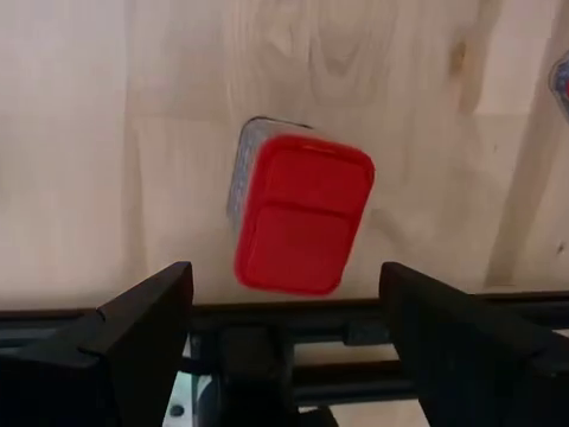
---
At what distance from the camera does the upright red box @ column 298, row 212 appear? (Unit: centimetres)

14.5

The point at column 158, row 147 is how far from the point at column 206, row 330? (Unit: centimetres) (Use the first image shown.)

11.1

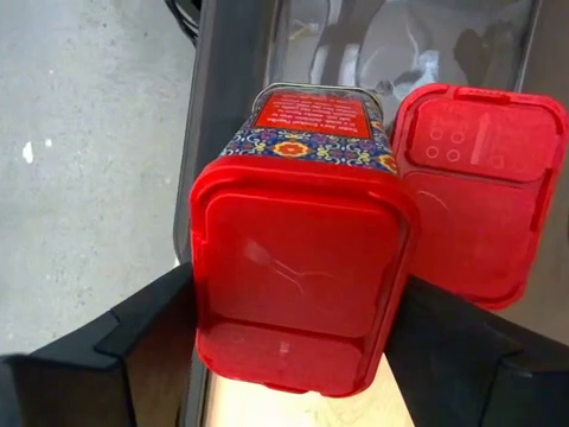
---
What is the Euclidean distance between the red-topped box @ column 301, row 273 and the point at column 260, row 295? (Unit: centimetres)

1.2

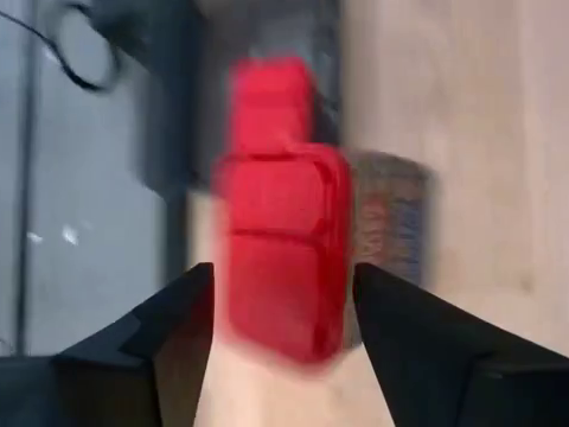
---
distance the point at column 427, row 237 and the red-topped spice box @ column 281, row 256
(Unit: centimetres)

19.2

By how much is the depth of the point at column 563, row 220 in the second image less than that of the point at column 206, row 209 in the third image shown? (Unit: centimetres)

13.0

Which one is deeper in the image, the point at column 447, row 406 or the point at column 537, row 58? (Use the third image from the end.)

point at column 537, row 58

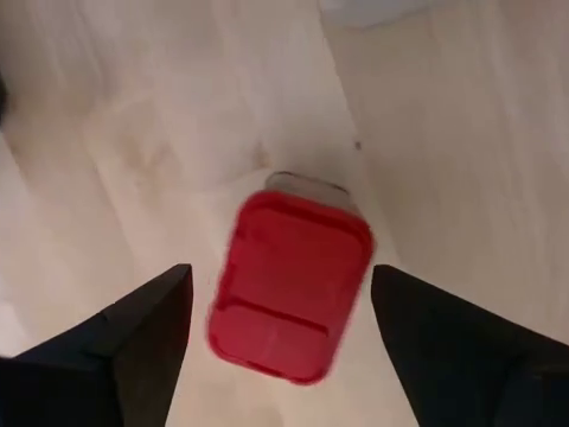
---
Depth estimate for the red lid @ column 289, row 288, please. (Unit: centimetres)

13.0

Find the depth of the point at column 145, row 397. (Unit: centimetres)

6.8

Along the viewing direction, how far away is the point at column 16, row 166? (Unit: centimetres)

21.2

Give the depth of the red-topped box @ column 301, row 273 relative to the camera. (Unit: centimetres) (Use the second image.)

8.4

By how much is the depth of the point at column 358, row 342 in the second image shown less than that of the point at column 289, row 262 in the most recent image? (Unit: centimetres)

3.6

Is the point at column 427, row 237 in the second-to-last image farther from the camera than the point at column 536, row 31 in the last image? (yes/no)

yes

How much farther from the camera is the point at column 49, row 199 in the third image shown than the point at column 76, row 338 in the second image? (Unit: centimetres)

132.2

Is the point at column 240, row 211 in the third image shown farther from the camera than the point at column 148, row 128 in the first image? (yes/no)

no

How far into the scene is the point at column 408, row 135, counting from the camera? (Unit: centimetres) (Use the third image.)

29.5

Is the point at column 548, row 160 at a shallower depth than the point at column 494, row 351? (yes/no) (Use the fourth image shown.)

no

